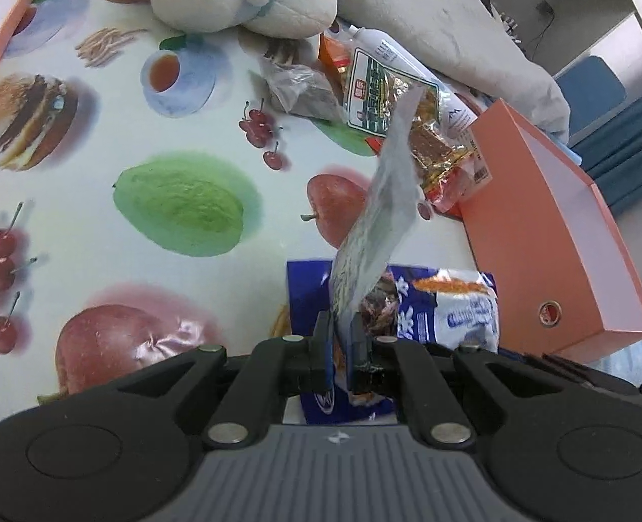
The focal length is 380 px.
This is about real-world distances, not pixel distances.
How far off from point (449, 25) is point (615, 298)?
59.8 cm

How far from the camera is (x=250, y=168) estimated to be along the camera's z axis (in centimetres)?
29.0

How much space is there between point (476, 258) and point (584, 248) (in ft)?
1.129

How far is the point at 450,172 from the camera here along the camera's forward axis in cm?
41.5

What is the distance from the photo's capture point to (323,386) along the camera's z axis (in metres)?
0.100

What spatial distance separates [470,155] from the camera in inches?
16.85

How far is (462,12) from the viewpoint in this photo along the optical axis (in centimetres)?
68.2

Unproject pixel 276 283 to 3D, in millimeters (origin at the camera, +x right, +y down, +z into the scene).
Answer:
(-30, 15, 258)

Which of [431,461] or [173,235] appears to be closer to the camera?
[431,461]

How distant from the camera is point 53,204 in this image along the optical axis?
7.41 inches

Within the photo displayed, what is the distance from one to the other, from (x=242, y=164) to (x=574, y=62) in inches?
85.97

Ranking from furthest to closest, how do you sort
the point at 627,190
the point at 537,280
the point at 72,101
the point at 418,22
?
the point at 627,190
the point at 418,22
the point at 537,280
the point at 72,101

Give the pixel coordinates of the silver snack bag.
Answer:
(382, 214)

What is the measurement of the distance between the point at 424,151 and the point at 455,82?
13.96 inches

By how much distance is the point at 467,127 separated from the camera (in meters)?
0.445

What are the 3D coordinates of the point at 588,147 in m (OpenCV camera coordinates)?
(1.903, -0.783, 2.104)

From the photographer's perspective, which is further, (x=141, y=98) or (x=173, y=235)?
(x=141, y=98)

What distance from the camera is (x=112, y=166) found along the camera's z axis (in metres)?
0.222

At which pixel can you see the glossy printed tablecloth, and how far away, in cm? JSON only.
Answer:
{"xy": [89, 199], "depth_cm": 20.4}
